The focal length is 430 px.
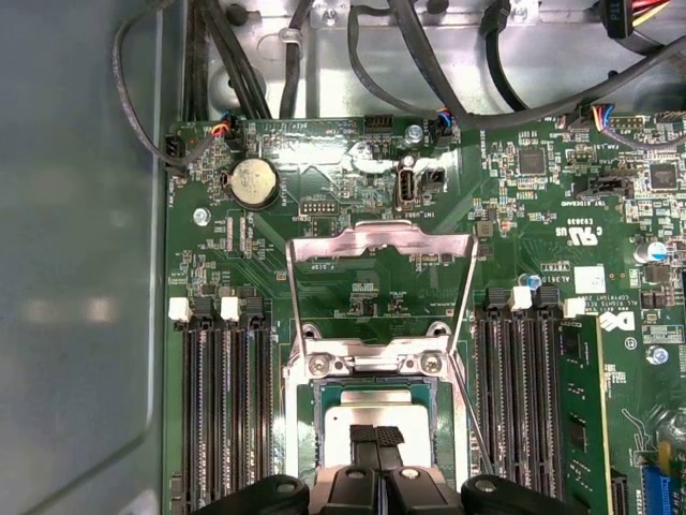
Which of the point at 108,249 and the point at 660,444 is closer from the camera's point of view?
the point at 108,249

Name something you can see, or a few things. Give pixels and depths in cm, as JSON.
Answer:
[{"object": "cpu cover", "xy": [379, 238], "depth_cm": 13.4}, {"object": "coin battery", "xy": [254, 184], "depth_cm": 18.2}]

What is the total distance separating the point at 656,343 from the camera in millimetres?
180

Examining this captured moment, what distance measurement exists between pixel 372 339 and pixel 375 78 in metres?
0.12

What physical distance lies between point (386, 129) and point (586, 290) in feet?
0.37

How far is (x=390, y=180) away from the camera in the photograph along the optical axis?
188 mm

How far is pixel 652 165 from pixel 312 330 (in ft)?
0.55

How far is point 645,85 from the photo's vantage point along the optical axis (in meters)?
0.20

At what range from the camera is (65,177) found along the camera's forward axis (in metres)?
0.13

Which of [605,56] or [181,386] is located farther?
[605,56]

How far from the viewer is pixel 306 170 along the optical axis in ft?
0.62

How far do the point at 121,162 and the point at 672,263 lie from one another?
0.757 ft

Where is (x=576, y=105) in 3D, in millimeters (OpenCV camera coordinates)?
(100, -68, 181)

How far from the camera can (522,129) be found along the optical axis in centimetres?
18.9

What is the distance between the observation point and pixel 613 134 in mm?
171

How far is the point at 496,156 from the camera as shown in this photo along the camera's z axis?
0.617ft

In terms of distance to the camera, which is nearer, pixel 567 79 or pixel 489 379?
pixel 489 379

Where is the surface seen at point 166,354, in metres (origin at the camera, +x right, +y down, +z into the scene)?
(-0.075, 0.039, 0.180)
